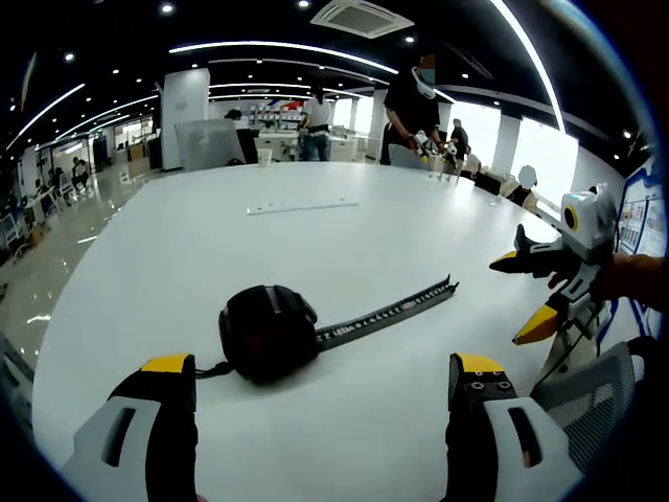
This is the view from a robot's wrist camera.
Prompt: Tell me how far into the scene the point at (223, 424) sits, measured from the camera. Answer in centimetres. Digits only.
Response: 14.0

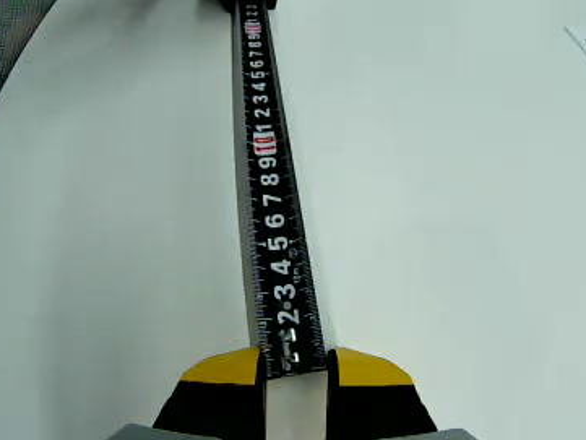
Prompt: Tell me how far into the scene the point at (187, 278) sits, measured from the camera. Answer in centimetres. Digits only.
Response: 14.5

